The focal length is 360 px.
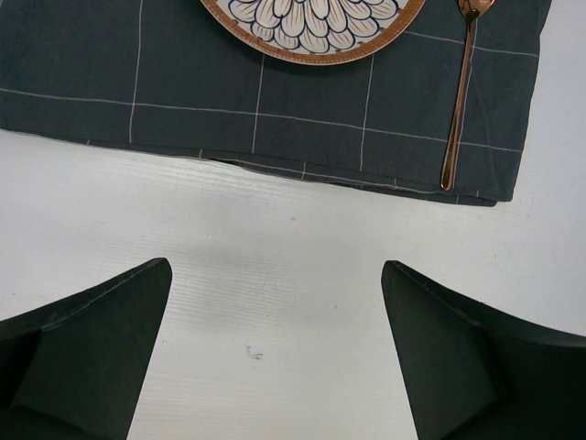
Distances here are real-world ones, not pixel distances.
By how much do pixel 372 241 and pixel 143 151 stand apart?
0.701 feet

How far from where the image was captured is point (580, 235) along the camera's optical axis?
1.226ft

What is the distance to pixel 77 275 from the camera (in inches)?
11.51

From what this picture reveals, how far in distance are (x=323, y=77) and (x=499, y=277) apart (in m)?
0.264

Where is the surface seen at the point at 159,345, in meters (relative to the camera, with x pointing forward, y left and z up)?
(0.311, 0.113, -0.104)

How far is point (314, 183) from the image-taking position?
31.8 centimetres

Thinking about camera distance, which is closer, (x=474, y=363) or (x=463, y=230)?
(x=474, y=363)

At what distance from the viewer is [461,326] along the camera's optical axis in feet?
0.267

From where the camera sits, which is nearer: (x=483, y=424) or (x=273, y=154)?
(x=483, y=424)

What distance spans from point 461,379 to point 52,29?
1.107 feet

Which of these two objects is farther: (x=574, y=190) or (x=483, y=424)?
(x=574, y=190)

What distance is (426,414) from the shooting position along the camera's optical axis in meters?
0.102

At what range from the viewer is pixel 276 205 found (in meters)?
0.314

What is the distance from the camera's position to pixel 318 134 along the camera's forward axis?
0.304 meters

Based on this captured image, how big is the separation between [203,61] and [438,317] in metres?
0.265

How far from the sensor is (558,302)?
1.243ft

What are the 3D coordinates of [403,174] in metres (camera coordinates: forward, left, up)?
(0.322, -0.103, 0.046)
